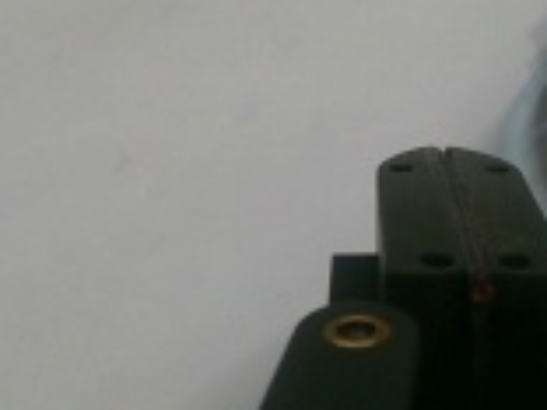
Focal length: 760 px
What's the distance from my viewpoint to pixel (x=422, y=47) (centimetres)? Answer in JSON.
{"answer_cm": 18.8}

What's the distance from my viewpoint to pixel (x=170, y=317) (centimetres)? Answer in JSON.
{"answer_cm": 15.6}

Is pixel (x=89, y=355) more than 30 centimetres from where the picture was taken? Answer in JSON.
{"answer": false}

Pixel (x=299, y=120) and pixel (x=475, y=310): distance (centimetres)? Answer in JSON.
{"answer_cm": 10.3}

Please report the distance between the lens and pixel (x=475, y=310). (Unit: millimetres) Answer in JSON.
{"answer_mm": 84}

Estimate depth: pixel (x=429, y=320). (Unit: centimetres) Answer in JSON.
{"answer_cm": 8.6}

